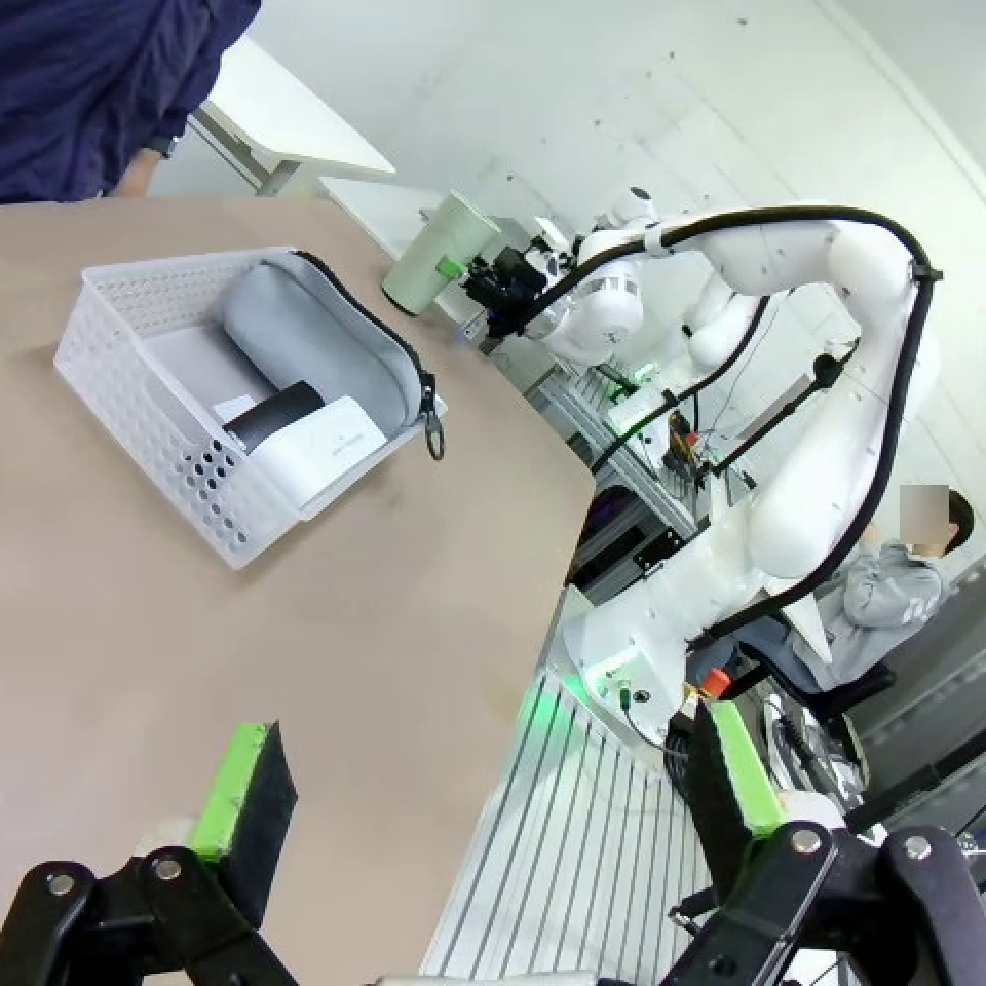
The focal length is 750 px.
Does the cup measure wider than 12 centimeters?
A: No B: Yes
A: No

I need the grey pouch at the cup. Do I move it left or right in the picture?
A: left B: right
B: right

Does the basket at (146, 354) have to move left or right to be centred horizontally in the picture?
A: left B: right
B: right

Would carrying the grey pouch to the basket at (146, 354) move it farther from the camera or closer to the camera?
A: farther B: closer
B: closer

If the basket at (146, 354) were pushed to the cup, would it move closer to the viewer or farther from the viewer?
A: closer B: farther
B: farther

